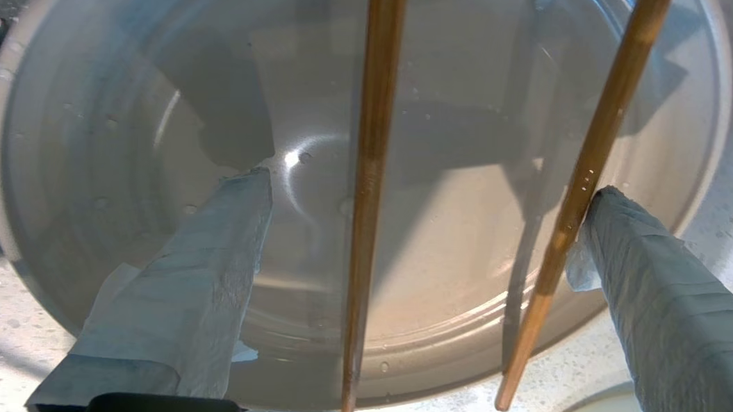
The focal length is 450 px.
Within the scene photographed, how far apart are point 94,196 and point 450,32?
0.358 feet

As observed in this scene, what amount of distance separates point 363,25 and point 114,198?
0.087 m

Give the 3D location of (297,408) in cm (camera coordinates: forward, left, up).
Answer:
(19.1, 3.0, -8.8)

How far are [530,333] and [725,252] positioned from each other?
73 millimetres

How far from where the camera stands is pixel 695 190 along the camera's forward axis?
0.462 feet

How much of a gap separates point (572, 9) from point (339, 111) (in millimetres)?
70

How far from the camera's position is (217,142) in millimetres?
135

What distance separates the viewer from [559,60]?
12.9cm

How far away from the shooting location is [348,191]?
0.499ft

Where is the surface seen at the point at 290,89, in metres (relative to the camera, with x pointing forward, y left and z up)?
(0.128, 0.021, 0.033)

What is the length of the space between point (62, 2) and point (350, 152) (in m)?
0.079

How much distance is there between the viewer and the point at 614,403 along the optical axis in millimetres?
296

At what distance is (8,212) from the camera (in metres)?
0.110

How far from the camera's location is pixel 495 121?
14.0 cm

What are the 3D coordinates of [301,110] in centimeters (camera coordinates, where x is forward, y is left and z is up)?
(13.3, 1.9, 2.8)

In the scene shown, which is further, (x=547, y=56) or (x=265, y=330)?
(x=265, y=330)

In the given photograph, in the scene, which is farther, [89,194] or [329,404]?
[329,404]

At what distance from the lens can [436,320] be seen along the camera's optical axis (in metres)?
0.198

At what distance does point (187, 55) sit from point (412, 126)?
0.214ft

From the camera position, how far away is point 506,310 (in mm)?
193
